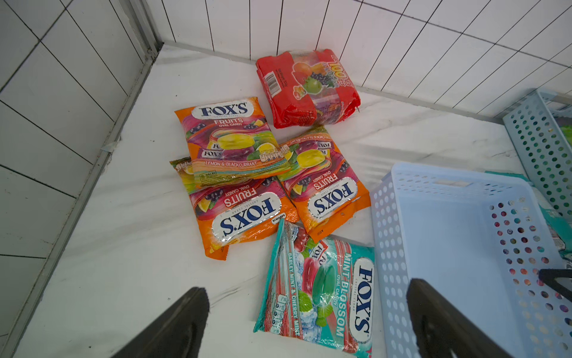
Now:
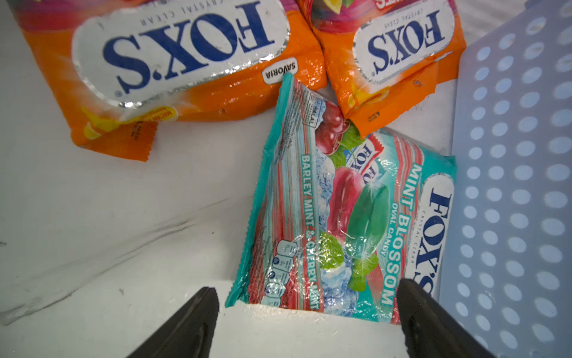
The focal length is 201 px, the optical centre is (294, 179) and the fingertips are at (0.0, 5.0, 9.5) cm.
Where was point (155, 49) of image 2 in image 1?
[235, 220]
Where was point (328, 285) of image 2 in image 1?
[304, 321]
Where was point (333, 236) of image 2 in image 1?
[305, 293]
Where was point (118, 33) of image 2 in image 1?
[225, 217]
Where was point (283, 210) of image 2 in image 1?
[280, 279]
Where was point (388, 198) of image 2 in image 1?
[334, 272]
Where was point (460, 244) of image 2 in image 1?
[387, 300]
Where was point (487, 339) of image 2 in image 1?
out of view
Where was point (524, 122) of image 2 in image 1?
[396, 227]
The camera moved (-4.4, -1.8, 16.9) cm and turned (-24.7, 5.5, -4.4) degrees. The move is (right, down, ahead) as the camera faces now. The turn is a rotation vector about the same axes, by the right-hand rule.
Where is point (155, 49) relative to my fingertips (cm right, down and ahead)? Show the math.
Same point in image 1: (235, 220)
Lens distortion: small, but non-square pixels can throw off triangulation
Estimated depth ~ 8.9 cm
Right of the camera ~ -6.2 cm
Down from the camera ~ -5.4 cm
From the fingertips = (right, down, depth) - fingertips = (-6.2, -5.4, 8.9) - (0.0, 5.0, 9.5) = (-6.2, -10.4, -0.6) cm
Would the fingertips close on that exact spot? no
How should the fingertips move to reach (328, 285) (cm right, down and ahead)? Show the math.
Same point in image 1: (304, 321)
Lens distortion: small, but non-square pixels can throw off triangulation
Estimated depth ~ 13.6 cm
Right of the camera ~ 2.3 cm
Down from the camera ~ 6.7 cm
From the fingertips = (right, down, depth) - fingertips = (2.3, 6.7, 13.6) - (0.0, 5.0, 9.5) = (2.3, 1.7, 4.1) cm
Would the fingertips close on that exact spot? no
